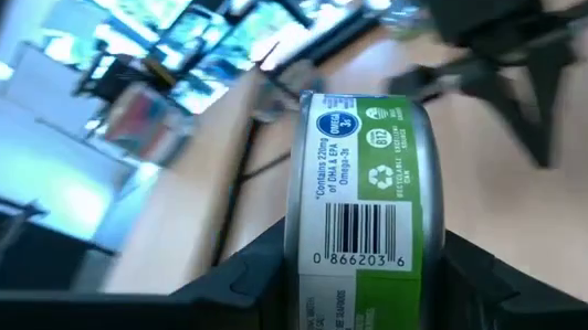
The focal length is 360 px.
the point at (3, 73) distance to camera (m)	3.52
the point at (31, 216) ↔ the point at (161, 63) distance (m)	1.36
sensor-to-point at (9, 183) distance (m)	3.41
